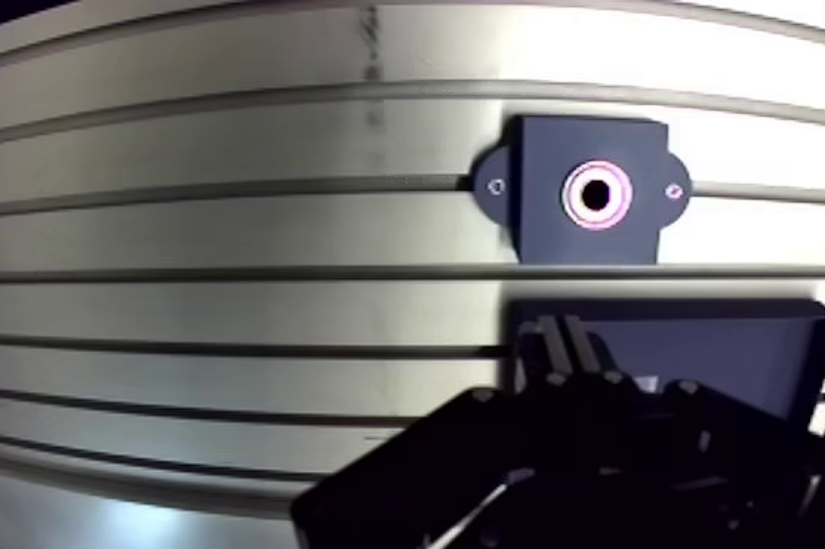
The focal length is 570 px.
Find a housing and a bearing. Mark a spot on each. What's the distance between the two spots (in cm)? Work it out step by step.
Housing: at (551, 147), depth ≈ 26.6 cm
Bearing: at (573, 194), depth ≈ 27.3 cm
Difference across the image ≈ 2.5 cm
Depth difference = 27.3 - 26.6 = 0.7 cm
Total distance = √(difference across the image² + depth difference²) = √(2.5² + 0.7²) = 2.6 cm
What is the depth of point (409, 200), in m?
0.300
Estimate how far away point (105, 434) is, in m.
0.357
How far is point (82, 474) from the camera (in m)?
0.374
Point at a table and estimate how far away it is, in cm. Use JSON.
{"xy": [203, 154], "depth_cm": 28.7}
